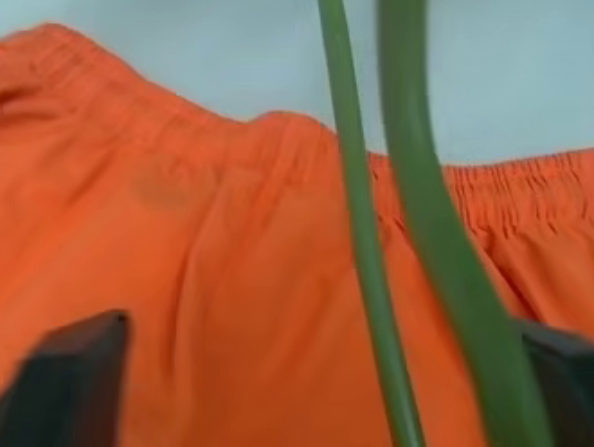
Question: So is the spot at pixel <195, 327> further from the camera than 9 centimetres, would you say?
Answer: Yep

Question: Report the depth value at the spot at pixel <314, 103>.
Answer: Somewhere near 10.7 inches.

